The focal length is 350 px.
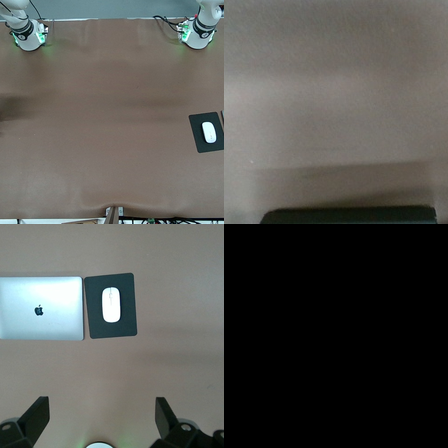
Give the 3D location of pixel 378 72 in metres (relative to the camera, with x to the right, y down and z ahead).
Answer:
(0.015, -0.014, 0.121)

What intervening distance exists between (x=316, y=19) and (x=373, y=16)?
19mm

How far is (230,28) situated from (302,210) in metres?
0.08

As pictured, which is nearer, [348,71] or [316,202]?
[348,71]

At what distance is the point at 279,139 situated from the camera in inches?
5.34

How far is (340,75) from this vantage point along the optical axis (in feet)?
0.40

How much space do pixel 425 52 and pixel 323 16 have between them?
0.119 feet

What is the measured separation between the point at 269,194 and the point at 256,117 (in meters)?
0.03

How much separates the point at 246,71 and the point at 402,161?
2.62 inches

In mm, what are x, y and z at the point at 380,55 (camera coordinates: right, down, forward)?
(16, -19, 119)

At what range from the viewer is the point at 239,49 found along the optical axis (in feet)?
0.41

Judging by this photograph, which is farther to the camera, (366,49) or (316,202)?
(316,202)

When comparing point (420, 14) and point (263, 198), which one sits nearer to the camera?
point (420, 14)

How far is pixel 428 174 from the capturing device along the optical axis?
131 millimetres

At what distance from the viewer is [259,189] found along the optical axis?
145 millimetres

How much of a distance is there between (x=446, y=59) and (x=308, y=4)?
50 millimetres

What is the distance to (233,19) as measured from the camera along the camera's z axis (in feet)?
0.40

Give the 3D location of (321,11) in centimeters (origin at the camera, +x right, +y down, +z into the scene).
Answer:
(-0.5, -3.3, 11.7)

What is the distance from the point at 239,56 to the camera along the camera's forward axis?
0.13 metres

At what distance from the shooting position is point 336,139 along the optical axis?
132 mm

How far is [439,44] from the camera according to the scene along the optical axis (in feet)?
0.37
